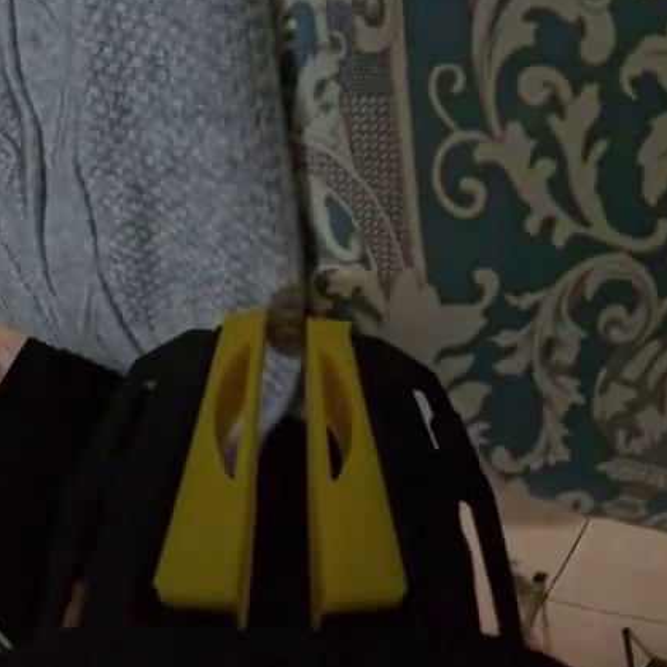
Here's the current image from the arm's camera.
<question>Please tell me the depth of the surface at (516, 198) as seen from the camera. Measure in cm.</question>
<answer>18.0 cm</answer>
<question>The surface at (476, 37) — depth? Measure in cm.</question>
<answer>15.3 cm</answer>
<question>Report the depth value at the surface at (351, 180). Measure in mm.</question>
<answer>209 mm</answer>
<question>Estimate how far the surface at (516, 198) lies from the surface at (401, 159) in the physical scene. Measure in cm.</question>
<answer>5.3 cm</answer>
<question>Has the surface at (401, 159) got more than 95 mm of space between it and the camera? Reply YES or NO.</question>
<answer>YES</answer>
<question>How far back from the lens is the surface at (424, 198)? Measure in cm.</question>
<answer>19.8 cm</answer>
